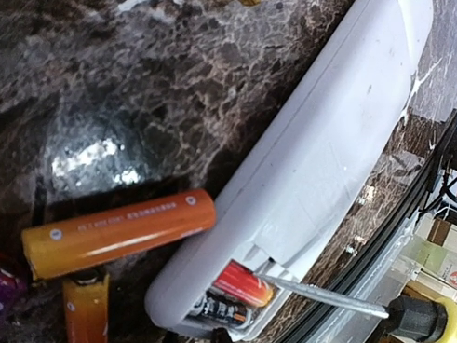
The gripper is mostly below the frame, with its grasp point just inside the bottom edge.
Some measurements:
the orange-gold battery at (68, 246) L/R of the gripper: left
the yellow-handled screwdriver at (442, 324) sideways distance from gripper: right by 8 cm
